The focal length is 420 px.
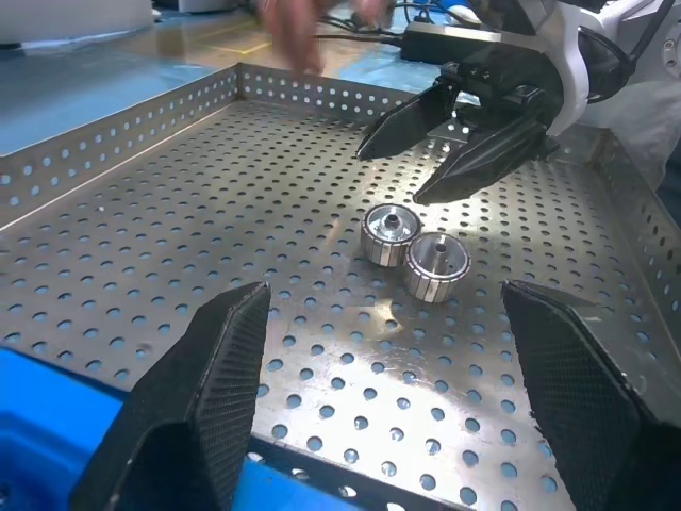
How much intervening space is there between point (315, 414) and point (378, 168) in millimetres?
246

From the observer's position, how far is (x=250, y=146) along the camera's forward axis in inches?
15.00

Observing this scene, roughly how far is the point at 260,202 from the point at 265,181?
0.108 feet

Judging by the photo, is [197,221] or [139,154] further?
[139,154]

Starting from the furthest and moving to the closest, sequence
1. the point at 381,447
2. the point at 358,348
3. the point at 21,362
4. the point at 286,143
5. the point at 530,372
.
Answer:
the point at 286,143 > the point at 358,348 > the point at 381,447 > the point at 21,362 > the point at 530,372

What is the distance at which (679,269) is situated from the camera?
244 mm

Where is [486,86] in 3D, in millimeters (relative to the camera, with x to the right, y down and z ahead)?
(84, -99, 240)

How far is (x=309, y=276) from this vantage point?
0.245m

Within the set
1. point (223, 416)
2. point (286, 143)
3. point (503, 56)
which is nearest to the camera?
point (223, 416)

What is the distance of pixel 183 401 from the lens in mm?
62

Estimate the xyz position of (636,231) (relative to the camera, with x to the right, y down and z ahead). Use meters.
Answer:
(0.211, -0.018, 0.295)

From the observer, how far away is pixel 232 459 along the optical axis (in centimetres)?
7.5

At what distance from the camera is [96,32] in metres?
0.641

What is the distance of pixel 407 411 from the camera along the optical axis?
178 millimetres

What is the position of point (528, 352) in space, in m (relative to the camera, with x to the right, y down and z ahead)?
(0.041, 0.021, 0.093)

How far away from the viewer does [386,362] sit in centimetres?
19.8

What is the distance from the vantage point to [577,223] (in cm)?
32.0

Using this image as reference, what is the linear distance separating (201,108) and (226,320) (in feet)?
1.287

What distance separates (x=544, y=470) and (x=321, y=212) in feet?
0.674

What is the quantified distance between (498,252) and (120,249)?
0.787 ft

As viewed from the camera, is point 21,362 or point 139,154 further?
point 139,154

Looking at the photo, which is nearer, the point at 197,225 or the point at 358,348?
the point at 358,348

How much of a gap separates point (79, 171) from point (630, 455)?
0.342 meters
